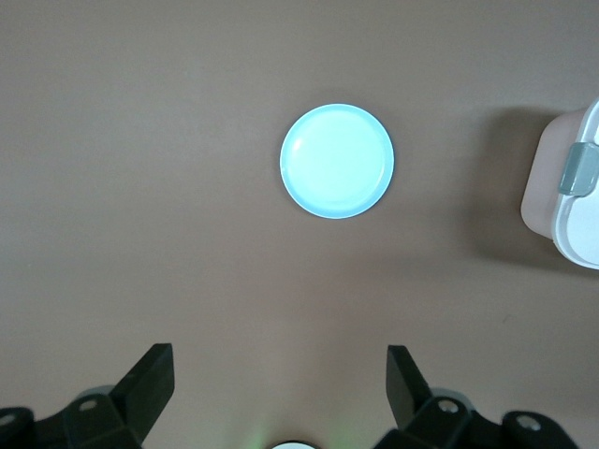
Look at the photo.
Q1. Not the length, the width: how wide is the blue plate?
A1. 186mm

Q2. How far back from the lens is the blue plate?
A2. 599mm

